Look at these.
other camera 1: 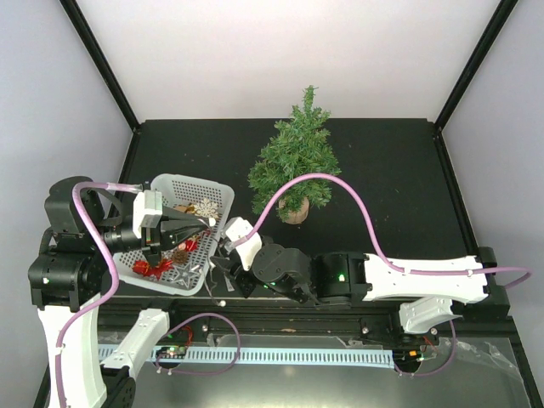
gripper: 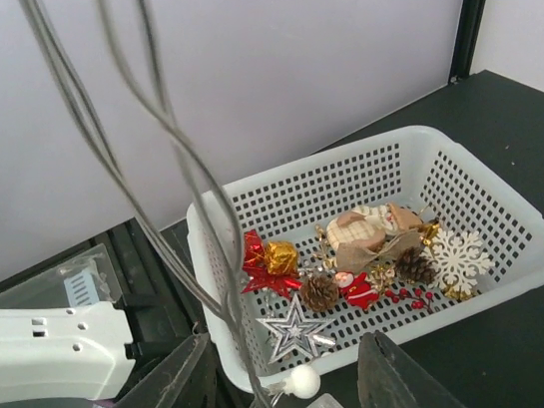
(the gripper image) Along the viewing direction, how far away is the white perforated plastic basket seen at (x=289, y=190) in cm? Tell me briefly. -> 52.1 cm or so.
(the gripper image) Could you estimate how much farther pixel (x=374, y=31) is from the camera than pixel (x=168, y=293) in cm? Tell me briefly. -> Looks like 15.4 cm.
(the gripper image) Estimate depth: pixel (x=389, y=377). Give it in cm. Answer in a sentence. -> The camera is 6.9 cm from pixel (x=389, y=377).
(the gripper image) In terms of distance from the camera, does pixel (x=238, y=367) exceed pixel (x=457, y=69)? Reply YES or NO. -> NO
